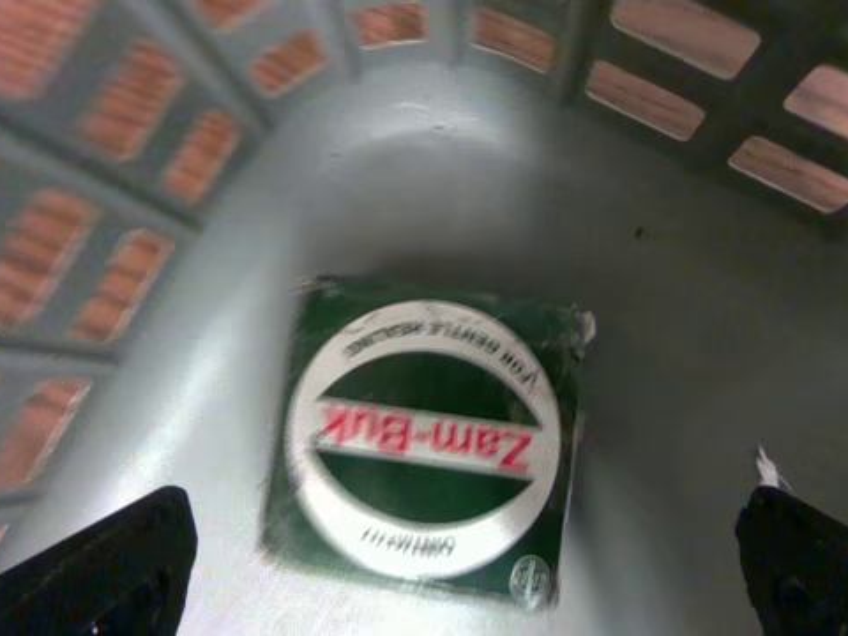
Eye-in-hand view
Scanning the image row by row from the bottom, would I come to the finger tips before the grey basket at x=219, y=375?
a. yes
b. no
a
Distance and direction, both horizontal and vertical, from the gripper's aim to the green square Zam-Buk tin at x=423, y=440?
left: 0.3 inches, up: 0.0 inches
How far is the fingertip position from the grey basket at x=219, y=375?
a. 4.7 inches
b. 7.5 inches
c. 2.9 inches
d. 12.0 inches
c
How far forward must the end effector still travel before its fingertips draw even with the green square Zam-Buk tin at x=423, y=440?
0.8 inches
